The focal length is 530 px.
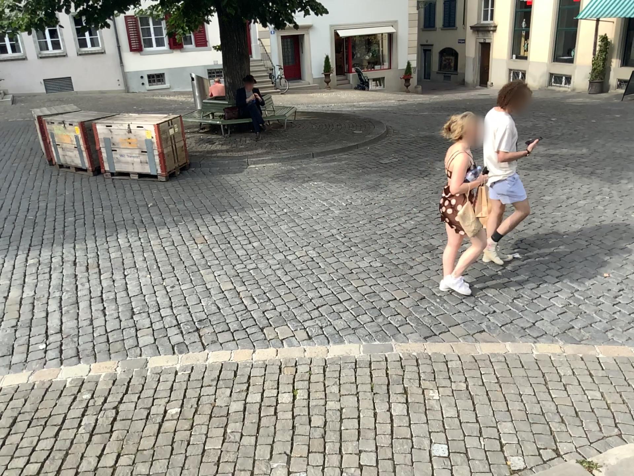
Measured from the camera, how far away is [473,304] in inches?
193

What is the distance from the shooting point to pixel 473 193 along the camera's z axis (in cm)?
445

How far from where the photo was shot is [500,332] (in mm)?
4469

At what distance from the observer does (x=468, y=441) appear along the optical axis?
3.22 m

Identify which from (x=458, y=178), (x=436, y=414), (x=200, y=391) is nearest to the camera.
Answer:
(x=436, y=414)

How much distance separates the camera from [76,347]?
448 cm

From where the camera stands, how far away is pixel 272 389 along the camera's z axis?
12.6ft

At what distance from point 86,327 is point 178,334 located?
866mm

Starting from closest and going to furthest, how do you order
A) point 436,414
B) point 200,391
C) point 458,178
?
point 436,414, point 200,391, point 458,178

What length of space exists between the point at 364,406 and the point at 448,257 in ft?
6.16

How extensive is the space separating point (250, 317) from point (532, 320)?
250 cm

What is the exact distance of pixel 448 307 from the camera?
4871 millimetres

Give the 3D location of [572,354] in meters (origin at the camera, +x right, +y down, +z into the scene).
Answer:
(2.01, 0.90, 4.07)

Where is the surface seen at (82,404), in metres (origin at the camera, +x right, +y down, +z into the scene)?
(-1.65, 1.19, 3.78)

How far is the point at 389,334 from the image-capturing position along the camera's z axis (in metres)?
4.49

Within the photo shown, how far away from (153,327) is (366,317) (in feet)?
6.28

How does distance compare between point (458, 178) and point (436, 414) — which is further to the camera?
point (458, 178)

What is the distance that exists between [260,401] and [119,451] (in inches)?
37.6

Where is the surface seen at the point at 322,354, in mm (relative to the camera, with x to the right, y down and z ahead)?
(84, 936, 4242)

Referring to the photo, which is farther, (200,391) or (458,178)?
(458,178)

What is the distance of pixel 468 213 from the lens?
453 centimetres

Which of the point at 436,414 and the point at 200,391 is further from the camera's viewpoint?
the point at 200,391

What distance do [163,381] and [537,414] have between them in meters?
2.67
